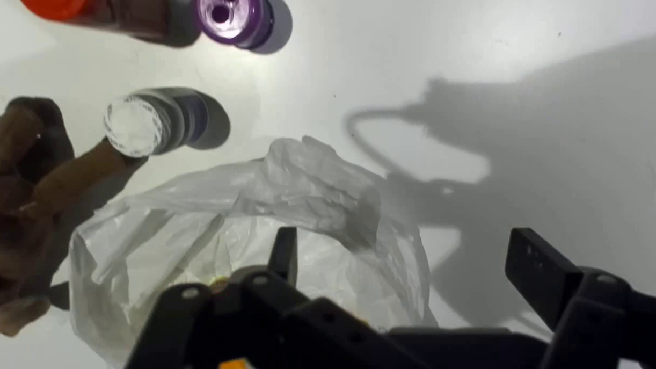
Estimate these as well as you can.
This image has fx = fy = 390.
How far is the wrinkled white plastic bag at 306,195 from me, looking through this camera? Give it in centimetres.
Around 29.0 centimetres.

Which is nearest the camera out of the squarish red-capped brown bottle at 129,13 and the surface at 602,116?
The squarish red-capped brown bottle at 129,13.

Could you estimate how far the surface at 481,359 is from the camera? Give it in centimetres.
Around 8.7 centimetres.

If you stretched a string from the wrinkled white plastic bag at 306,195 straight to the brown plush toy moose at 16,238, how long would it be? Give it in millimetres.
Around 217 millimetres.

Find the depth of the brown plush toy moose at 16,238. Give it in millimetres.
Around 293 millimetres.

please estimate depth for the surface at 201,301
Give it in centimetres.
Around 10.4 centimetres.

